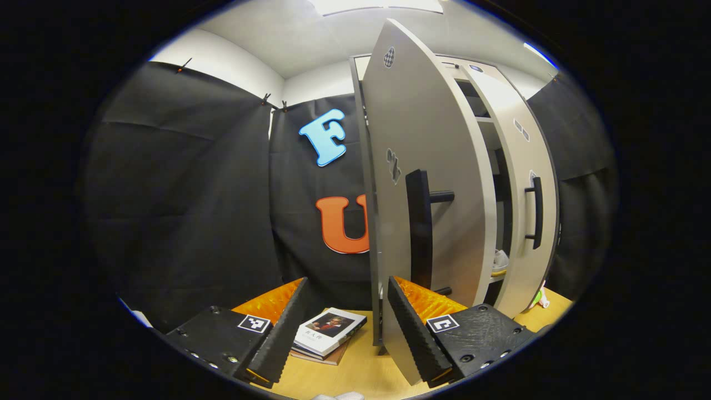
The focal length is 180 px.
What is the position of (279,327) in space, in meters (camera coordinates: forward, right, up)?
(0.062, -0.038, -0.071)

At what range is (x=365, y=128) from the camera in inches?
12.51

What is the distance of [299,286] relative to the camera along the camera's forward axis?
0.114 meters

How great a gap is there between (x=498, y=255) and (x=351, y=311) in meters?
0.738

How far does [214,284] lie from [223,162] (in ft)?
1.867

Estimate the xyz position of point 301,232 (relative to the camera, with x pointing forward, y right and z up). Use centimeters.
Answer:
(80.9, -25.0, -16.4)

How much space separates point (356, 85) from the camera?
0.330 m

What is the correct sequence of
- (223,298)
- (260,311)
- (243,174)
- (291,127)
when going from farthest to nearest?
(291,127) → (243,174) → (223,298) → (260,311)

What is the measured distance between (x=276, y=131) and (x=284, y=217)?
0.540 m

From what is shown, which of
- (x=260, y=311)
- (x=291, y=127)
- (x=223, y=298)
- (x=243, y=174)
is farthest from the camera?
(x=291, y=127)

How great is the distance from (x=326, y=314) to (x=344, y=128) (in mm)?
955

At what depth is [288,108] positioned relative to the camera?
87.2 cm

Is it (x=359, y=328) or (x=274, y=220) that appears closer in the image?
(x=359, y=328)

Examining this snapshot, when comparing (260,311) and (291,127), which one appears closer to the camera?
(260,311)

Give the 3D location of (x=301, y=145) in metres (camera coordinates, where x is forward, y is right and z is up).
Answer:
(0.850, -0.272, 0.334)

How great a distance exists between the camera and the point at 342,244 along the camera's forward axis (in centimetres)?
78.6

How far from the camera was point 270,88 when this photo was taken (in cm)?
103.4

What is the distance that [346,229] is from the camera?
2.593ft

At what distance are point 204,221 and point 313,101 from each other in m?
0.896

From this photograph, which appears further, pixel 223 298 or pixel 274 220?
pixel 274 220

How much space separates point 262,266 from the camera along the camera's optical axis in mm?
701

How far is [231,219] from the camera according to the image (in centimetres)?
60.8

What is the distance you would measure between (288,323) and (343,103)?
1.028 meters
